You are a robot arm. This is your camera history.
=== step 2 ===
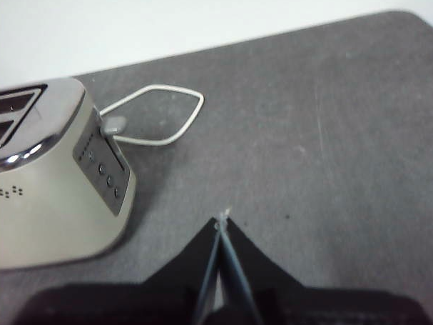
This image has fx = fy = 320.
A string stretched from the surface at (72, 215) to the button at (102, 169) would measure 58 millimeters.
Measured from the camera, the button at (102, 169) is 370 millimeters away.
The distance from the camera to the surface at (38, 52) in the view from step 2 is 789 millimeters.
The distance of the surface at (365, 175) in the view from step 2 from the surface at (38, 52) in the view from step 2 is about 777 millimeters.
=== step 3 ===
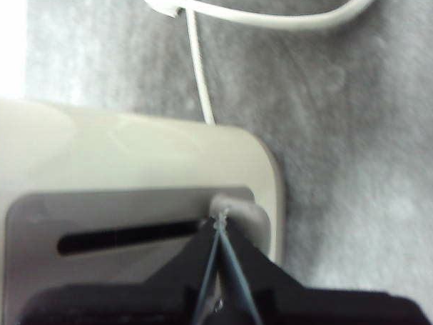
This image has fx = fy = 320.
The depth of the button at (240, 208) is 149 millimeters.
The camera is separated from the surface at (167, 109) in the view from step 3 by 324 millimeters.
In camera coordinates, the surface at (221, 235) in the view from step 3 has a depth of 112 millimeters.
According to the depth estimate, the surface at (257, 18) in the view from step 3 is 208 millimeters from the camera.
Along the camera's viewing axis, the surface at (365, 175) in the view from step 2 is 414 millimeters out.
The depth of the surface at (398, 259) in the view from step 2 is 331 millimeters.
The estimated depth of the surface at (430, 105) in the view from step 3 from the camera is 149 millimeters.
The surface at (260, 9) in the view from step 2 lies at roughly 724 millimeters from the camera.
